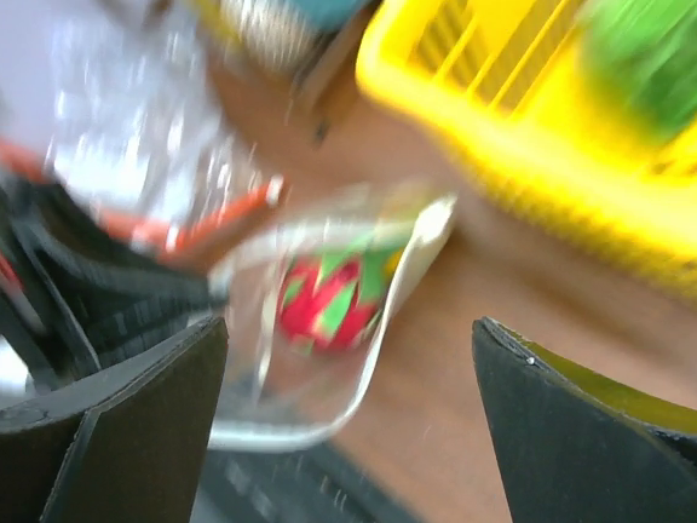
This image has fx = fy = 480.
how far past the surface at 658,205 is the surface at 433,419, depth-wise
1. 24.2 centimeters 2. 11.9 centimeters
Answer:
1. 24.2 centimeters
how far past the surface at 606,114 is the surface at 316,212, depth-wise
1. 13.1 centimeters 2. 7.6 centimeters
Answer:
1. 13.1 centimeters
quick q: the surface at 511,271 farther from cam than the surface at 154,417?
1. Yes 2. No
Answer:
1. Yes
What's the spatial distance between the surface at 154,417 and the surface at 316,212?
1. 101.7 centimeters 2. 48.7 centimeters
Answer:
2. 48.7 centimeters
Distance of the surface at 424,358 from the lens?
1. 48.5 centimeters 2. 81.9 centimeters
Answer:
1. 48.5 centimeters
how far is it the surface at 658,205 to the surface at 433,419
1. 65.7 centimeters 2. 21.3 centimeters 3. 45.2 centimeters 4. 31.0 centimeters
Answer:
4. 31.0 centimeters
